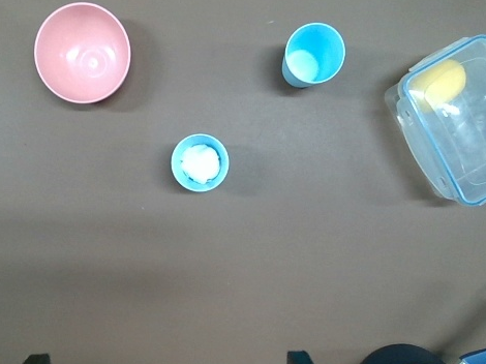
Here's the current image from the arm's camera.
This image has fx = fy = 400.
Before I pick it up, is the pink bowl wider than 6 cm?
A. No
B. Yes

B. Yes

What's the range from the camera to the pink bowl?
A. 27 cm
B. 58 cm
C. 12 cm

B. 58 cm

